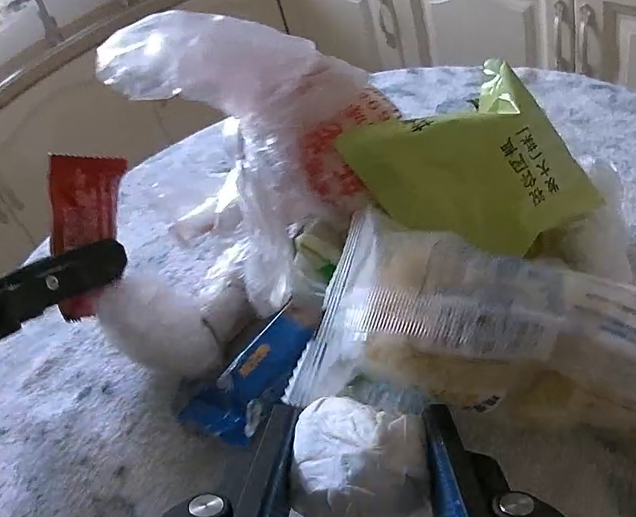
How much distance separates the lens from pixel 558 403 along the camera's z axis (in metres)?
0.105

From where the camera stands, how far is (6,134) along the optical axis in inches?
32.57

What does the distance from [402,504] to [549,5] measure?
78.6 cm

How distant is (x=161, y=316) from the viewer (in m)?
0.158

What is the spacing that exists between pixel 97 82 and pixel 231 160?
0.859 m

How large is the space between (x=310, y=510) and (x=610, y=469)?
0.296ft

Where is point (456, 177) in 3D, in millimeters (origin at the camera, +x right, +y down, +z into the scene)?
(36, -22, 115)

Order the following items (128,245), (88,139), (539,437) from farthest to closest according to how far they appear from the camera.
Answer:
(88,139), (128,245), (539,437)

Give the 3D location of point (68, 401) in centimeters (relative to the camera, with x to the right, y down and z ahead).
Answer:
(-11.8, 6.4, 18.5)

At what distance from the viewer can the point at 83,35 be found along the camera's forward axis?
86.3 cm

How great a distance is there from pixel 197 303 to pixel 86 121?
991mm

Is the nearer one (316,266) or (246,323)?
(316,266)

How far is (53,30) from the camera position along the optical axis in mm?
1149

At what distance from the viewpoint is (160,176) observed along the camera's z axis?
313 mm

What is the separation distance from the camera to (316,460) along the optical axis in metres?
0.091

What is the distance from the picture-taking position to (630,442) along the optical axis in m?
0.108

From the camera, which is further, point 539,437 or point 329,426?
point 539,437

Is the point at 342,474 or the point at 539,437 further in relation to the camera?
the point at 539,437

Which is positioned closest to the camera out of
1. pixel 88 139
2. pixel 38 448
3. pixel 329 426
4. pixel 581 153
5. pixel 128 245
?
pixel 329 426

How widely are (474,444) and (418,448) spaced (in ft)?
0.140

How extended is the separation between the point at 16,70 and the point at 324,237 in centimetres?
156.9

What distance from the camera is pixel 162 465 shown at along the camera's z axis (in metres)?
0.150

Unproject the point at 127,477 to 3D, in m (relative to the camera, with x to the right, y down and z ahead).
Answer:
(-0.074, 0.081, 0.149)
